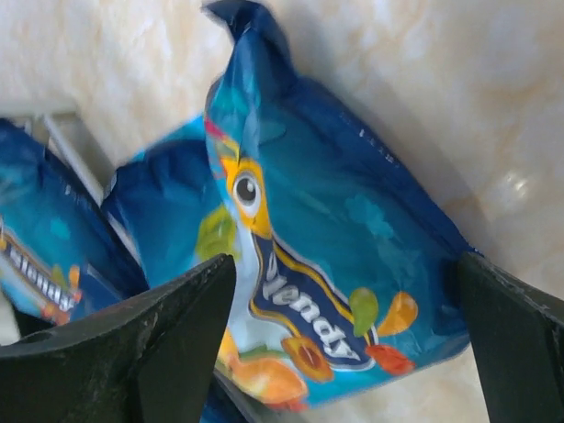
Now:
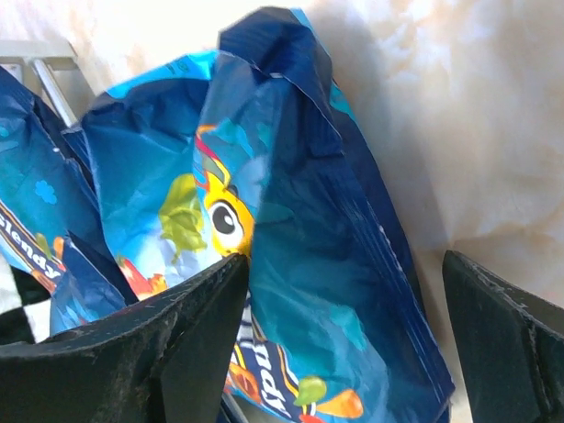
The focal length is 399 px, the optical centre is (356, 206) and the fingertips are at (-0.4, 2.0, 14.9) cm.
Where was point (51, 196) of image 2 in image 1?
[65, 232]
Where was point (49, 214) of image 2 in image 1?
[63, 247]
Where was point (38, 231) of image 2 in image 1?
[53, 265]
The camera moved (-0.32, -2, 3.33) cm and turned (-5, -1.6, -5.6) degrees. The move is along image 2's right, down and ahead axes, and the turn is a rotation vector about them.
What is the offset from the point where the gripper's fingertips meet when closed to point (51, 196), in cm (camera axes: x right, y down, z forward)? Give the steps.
In image 1: (65, 232)
Lens distortion: small
Corrected for the turn = (65, 232) rotated by (5, 1.6, 5.6) degrees = (82, 170)
Disparity in x = 82 - 51 = 31 px
Pixels from centre = 82 - 356 = -274 px
Depth = (focal length · move right - pixels from centre · move ahead) / disparity = (399 · (-0.32) - (-274) · 3.33) / 31 = (-127.68 - (-912.42)) / 31 = 784.74 / 31 = 25.3 cm
Right of the camera ≈ -19.7 cm
Down from the camera ≈ -0.6 cm
From the fingertips = (right, down, depth) - fingertips = (-19.7, -0.6, 25.3) - (-0.4, 2.0, 14.9) = (-19.3, -2.6, 10.4) cm
Between the fingers? no
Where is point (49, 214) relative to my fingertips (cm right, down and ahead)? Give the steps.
In image 1: (63, 247)
Lens distortion: small
Corrected for the turn = (63, 247) rotated by (5, 1.6, 5.6) degrees = (80, 184)
Disparity in x = 80 - 49 = 31 px
Pixels from centre = 80 - 356 = -276 px
Depth = (focal length · move right - pixels from centre · move ahead) / disparity = (399 · (-0.32) - (-276) · 3.33) / 31 = (-127.68 - (-919.08)) / 31 = 791.4 / 31 = 25.5 cm
Right of the camera ≈ -20.0 cm
Down from the camera ≈ 0.5 cm
From the fingertips = (right, down, depth) - fingertips = (-20.0, 0.5, 25.5) - (-0.4, 2.0, 14.9) = (-19.6, -1.5, 10.6) cm
Between the fingers? no
